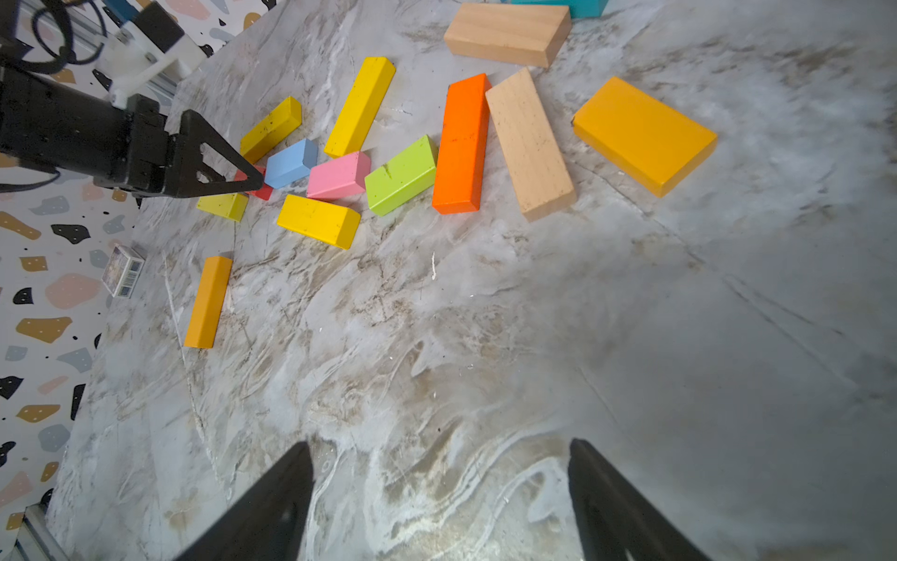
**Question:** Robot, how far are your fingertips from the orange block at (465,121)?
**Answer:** around 188 millimetres

